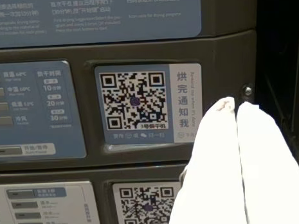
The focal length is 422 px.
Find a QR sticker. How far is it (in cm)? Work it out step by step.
Pixel: (135, 100)
Edges: (100, 107), (201, 103)
Span in the image = √((201 - 100)² + (107 - 103)²) = 101 px
Actual span ≈ 10.0 cm
Distance from the camera = focal length × actual span / span in the image = 422 × 10.0 / 101 = 41.8 cm
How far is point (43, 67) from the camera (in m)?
0.39
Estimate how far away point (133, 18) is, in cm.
36.8
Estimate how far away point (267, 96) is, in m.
0.47
